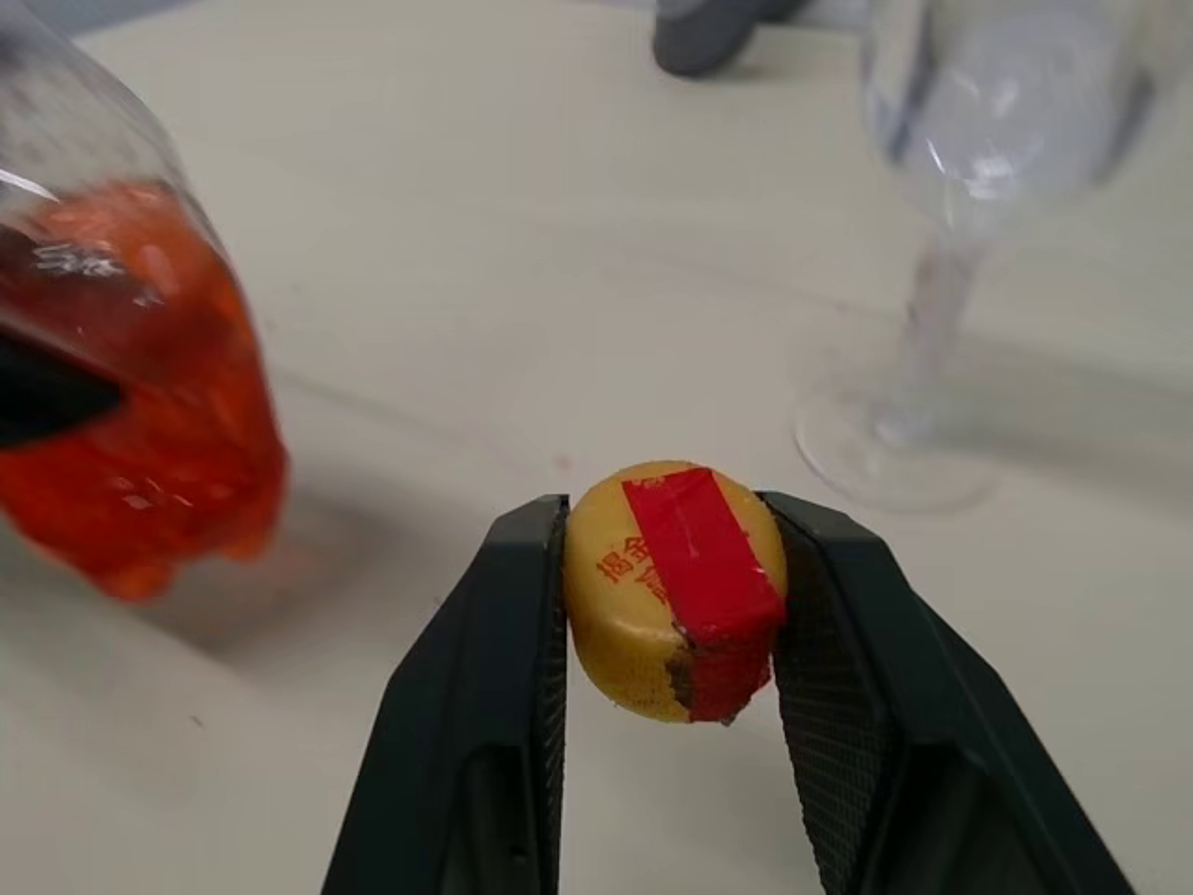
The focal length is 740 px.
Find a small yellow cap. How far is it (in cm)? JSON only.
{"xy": [664, 616], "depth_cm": 7.6}
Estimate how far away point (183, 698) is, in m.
0.195
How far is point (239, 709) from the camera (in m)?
0.193
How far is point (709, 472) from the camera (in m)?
0.090
